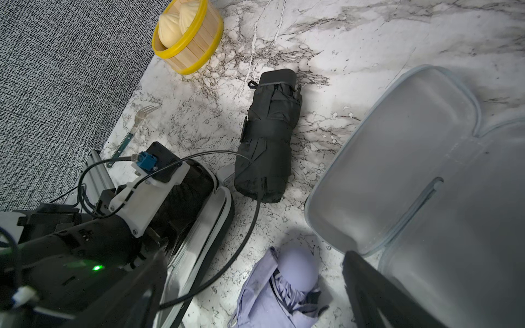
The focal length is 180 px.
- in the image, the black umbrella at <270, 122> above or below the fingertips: above
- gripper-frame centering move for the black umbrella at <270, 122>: 1.8 centimetres right, then 2.1 centimetres up
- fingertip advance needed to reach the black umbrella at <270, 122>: 17.2 centimetres
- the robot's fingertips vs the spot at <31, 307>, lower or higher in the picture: higher
